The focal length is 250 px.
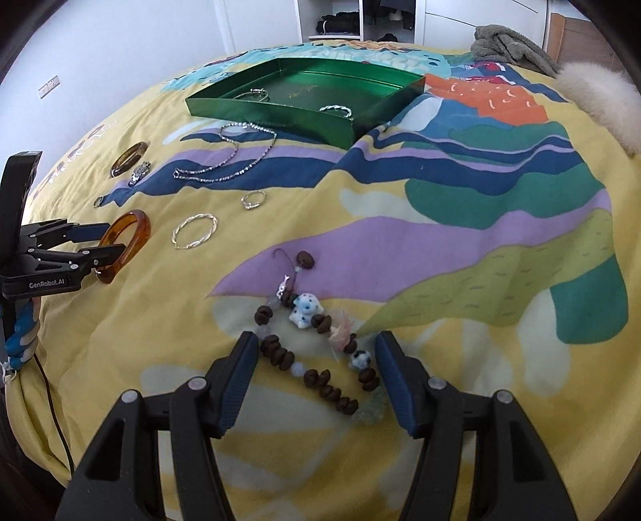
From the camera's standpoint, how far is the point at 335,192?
0.161 metres

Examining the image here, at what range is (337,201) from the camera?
0.513 ft

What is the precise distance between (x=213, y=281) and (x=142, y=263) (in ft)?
0.245

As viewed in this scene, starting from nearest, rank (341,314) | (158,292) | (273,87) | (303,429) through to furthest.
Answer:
(303,429) → (341,314) → (158,292) → (273,87)

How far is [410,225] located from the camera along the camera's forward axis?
142 millimetres

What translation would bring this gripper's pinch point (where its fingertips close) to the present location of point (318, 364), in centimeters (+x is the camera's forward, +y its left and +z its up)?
(-2.0, 0.0, -0.8)

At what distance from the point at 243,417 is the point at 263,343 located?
39 mm

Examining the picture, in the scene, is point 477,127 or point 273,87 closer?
point 477,127

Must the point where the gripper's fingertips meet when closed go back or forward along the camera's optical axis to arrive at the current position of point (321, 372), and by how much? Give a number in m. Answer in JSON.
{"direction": "back", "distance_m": 0.023}

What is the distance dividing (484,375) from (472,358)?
0.038 ft

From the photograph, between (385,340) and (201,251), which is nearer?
(385,340)

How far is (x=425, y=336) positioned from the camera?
0.343ft

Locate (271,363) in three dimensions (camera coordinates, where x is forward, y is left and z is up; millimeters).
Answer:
(110, 22, -44)

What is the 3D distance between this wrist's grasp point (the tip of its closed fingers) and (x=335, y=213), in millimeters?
77

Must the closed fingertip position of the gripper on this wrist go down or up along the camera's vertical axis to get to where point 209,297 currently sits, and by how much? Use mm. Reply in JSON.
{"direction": "up", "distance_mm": 20}

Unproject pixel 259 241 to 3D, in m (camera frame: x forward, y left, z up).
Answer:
(0.154, 0.037, 0.018)

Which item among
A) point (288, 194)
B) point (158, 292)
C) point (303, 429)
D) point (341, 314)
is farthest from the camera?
point (288, 194)

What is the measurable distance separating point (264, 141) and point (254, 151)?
2.1 centimetres

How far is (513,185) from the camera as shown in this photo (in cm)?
13.7

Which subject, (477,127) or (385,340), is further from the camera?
(477,127)

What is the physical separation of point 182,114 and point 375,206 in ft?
1.278

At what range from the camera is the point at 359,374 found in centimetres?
10.3

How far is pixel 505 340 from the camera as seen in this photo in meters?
0.087

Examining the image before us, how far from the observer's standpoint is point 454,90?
25.1cm

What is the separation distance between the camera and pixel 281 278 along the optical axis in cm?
13.2

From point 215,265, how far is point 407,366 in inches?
4.89

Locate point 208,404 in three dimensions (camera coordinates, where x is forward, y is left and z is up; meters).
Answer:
(0.067, 0.036, -0.045)
